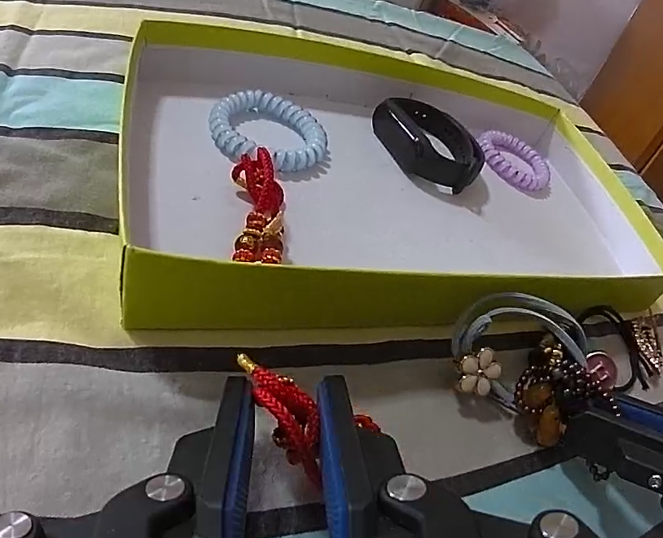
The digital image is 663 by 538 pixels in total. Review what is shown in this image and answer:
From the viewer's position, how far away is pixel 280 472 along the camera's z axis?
129mm

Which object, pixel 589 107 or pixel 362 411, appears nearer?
pixel 362 411

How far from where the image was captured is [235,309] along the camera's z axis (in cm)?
14.3

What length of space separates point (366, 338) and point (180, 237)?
2.89 inches

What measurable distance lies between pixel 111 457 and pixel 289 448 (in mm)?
47

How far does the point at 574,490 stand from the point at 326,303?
118mm

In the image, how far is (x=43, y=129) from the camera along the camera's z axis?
178mm

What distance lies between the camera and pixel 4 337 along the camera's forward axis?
4.75 inches

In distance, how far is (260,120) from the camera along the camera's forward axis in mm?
229

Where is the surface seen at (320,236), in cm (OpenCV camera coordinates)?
(-0.4, -1.2, 19.2)

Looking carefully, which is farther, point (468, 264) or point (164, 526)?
point (468, 264)

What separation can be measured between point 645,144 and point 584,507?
1021 millimetres

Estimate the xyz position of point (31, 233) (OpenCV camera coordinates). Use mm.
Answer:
(-100, -12, 145)

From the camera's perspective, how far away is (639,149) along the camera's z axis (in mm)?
929

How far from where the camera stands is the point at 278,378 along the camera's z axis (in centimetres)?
12.6

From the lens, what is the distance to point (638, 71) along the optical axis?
3.642 ft

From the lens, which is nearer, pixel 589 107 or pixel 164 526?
pixel 164 526
